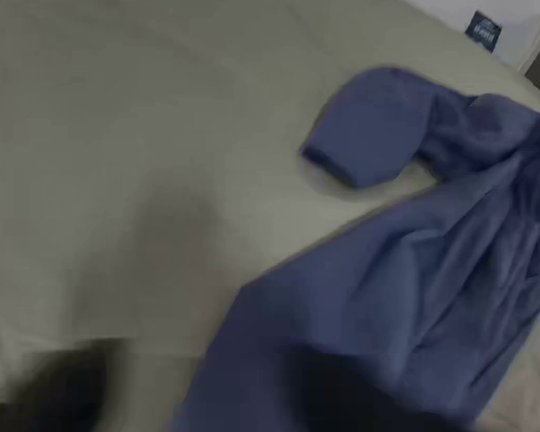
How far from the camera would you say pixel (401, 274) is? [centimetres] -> The camera is 18.2 centimetres from pixel (401, 274).
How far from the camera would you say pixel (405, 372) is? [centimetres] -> The camera is 16.5 centimetres from pixel (405, 372).
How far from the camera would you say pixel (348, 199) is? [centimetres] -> The camera is 21.4 centimetres from pixel (348, 199).
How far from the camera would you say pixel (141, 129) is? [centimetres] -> The camera is 19.6 centimetres from pixel (141, 129).
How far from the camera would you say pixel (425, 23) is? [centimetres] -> The camera is 69.1 centimetres from pixel (425, 23).
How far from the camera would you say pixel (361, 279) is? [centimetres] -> The camera is 18.4 centimetres from pixel (361, 279).
